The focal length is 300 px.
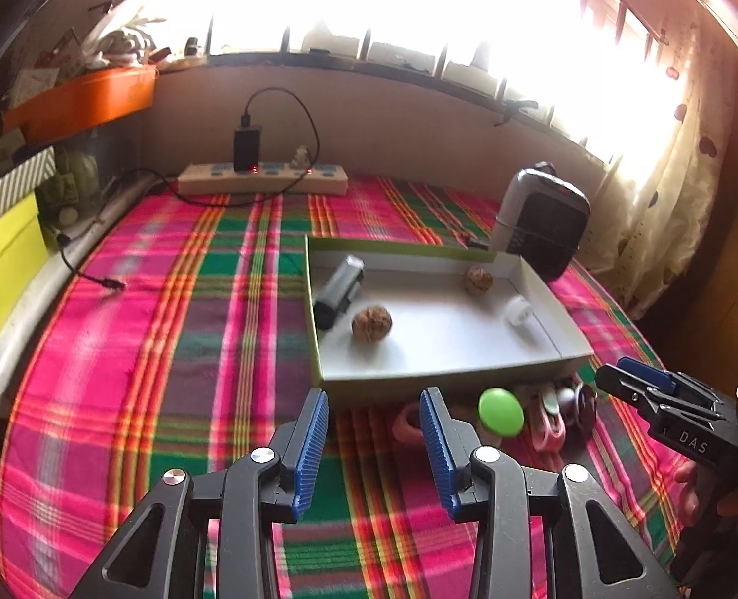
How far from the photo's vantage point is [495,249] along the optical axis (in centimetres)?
34.8

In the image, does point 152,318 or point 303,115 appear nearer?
point 152,318

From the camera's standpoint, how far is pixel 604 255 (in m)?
0.65

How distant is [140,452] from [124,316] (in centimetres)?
12.1

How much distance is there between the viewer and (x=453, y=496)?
0.211 feet

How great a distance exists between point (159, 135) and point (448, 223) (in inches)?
20.72

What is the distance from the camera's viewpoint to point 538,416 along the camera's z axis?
7.27 inches

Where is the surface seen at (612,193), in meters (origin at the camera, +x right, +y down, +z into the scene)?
(0.654, -0.300, 0.591)

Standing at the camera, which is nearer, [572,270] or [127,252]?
[127,252]

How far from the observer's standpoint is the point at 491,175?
1.889 feet

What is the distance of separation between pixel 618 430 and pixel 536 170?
11.71 inches

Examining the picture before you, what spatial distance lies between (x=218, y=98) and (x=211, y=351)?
0.46m

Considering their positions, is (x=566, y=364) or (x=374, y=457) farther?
(x=566, y=364)

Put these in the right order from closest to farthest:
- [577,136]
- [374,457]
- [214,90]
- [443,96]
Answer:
1. [374,457]
2. [214,90]
3. [443,96]
4. [577,136]

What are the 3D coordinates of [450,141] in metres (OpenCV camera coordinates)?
(0.156, -0.310, 0.521)

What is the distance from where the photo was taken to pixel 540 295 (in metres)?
0.29

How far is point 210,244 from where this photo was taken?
11.09 inches

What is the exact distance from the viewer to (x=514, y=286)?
1.079ft

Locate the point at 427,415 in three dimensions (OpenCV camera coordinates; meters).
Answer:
(0.021, 0.041, 0.101)

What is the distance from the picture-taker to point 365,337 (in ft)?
0.69

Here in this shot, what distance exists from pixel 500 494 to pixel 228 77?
23.43 inches

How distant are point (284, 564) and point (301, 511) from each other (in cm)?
8.4

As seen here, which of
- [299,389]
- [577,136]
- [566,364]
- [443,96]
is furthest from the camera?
[577,136]
